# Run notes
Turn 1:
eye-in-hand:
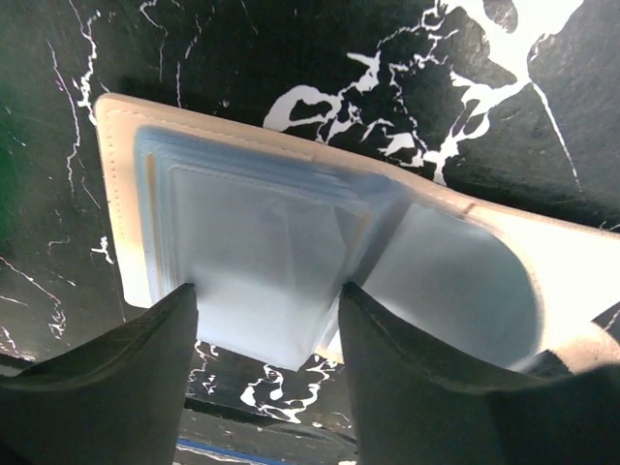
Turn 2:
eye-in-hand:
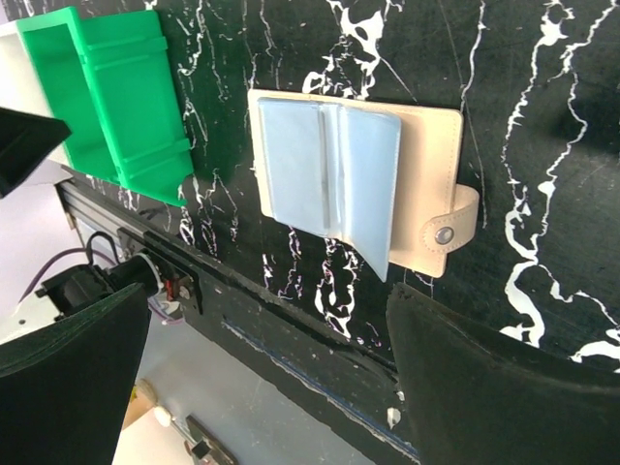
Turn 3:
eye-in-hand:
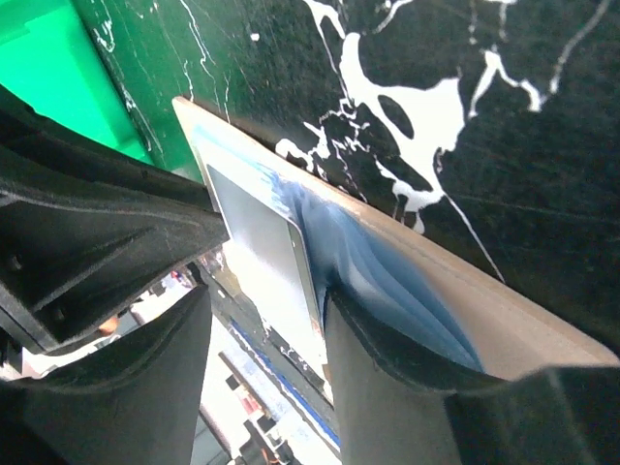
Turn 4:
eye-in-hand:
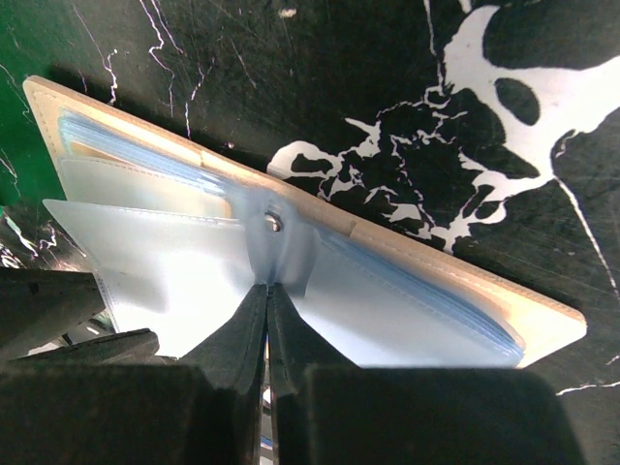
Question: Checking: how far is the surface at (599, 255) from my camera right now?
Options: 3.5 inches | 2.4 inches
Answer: 3.5 inches

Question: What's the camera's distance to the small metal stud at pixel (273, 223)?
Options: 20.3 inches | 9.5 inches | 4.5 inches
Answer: 4.5 inches

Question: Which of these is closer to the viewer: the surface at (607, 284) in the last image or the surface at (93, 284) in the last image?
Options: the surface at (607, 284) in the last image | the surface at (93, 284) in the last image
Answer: the surface at (607, 284) in the last image

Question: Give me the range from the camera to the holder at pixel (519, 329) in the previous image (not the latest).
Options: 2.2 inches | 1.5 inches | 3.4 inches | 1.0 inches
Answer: 3.4 inches

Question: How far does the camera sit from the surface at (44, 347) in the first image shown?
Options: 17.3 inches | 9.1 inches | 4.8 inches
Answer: 9.1 inches

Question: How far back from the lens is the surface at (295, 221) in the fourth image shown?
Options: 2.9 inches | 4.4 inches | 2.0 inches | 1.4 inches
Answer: 4.4 inches

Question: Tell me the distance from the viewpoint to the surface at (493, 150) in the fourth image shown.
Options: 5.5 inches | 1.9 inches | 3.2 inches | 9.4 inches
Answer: 3.2 inches

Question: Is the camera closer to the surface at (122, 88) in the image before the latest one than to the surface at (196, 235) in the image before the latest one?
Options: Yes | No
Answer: No

